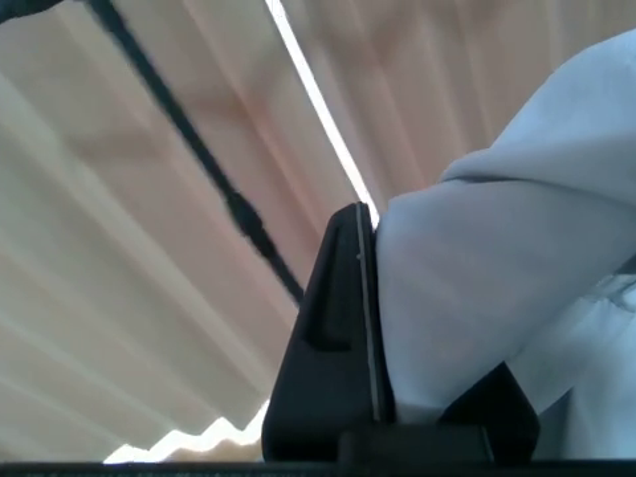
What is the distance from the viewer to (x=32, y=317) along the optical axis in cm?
93.0

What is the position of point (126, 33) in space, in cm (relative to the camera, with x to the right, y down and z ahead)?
(-17.9, -19.3, 41.3)

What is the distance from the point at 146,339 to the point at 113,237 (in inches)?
12.00

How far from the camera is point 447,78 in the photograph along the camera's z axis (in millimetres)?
653

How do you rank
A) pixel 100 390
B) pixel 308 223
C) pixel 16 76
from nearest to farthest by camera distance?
pixel 16 76 → pixel 308 223 → pixel 100 390

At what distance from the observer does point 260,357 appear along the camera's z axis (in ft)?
3.48

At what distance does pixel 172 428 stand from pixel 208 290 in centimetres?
59.4

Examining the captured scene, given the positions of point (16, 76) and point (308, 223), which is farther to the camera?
point (308, 223)

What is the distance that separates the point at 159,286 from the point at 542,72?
809 mm

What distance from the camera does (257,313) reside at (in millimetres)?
970

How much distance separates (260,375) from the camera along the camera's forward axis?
43.83 inches

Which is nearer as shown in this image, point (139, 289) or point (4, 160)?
point (4, 160)

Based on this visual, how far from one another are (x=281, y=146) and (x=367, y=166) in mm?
151

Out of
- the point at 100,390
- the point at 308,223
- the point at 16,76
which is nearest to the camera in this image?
the point at 16,76

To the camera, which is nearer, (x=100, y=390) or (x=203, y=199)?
(x=203, y=199)

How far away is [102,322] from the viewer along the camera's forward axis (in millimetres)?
949

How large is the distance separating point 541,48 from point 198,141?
53.2 centimetres

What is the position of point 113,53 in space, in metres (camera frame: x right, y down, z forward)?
(-0.286, -0.260, 0.616)

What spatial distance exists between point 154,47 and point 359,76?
296 millimetres

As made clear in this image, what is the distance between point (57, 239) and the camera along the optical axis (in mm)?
804

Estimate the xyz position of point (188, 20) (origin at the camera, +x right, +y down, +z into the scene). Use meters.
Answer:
(-0.176, -0.300, 0.598)

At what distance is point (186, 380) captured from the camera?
1109mm

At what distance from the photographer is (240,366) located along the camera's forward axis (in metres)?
1.09
